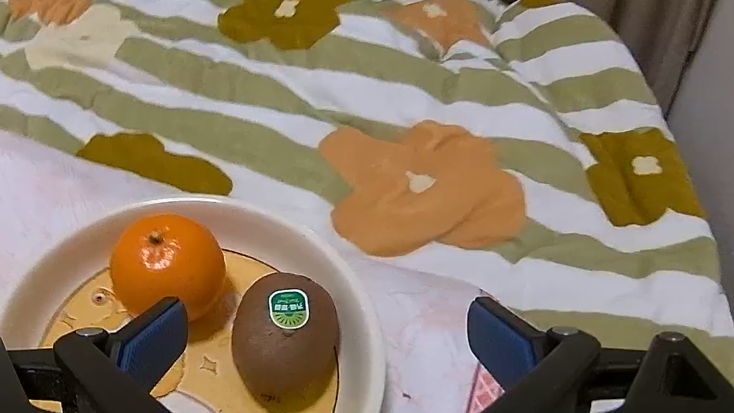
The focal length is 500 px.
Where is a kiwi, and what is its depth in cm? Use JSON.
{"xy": [285, 327], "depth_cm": 21.7}
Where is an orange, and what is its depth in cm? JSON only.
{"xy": [164, 255], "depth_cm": 23.0}
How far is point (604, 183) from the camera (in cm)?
63.9
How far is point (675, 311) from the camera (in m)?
0.43
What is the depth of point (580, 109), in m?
0.80
